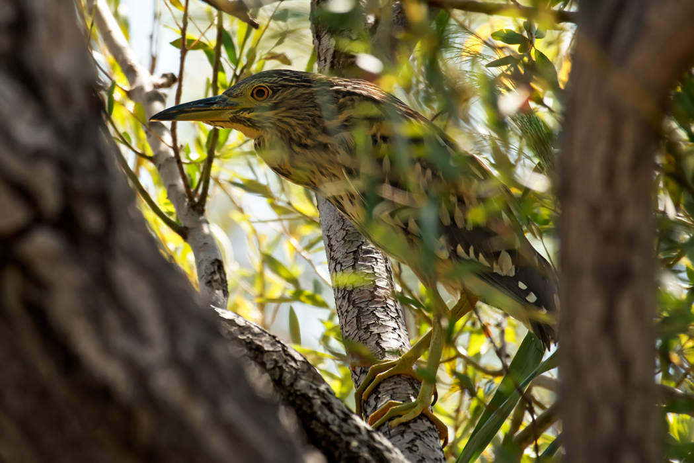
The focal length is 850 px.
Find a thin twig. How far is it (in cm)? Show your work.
Pixel: (213, 130)
Edge pixels: (201, 212), (221, 12)
Size in pixels = sqrt((221 - 201)^2 + (212 - 12)^2) = 201 px
True size: about 19.2 cm
Depth = focal length * true size / size in pixels = 850 * 19.2 / 201 = 81.2 cm
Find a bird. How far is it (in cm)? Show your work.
Pixel: (394, 202)
Edge pixels: (261, 72), (546, 347)
Size in pixels = sqrt((546 - 261)^2 + (347 - 72)^2) = 396 px
True size: about 40.8 cm
Depth = focal length * true size / size in pixels = 850 * 40.8 / 396 = 87.6 cm
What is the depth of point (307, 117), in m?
0.95
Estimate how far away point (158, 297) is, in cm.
44.0
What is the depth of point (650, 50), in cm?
42.4
